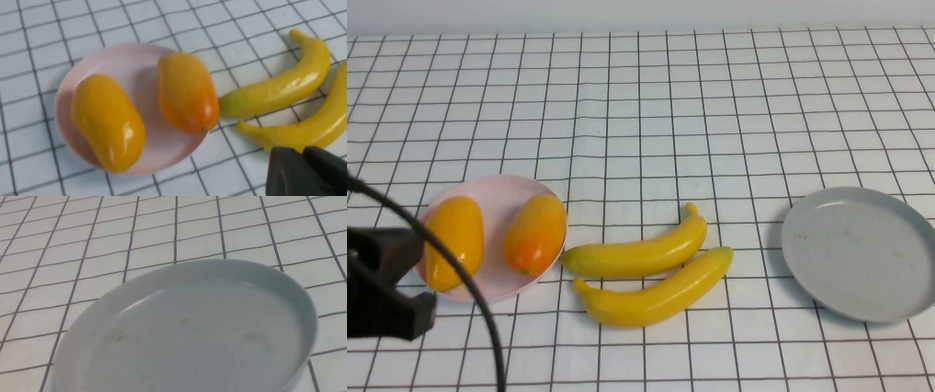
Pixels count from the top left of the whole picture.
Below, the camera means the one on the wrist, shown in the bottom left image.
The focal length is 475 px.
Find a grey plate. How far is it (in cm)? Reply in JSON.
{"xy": [187, 352], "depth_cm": 37.0}
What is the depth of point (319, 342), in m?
0.356
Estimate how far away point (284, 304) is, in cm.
38.8
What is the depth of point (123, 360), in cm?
37.6
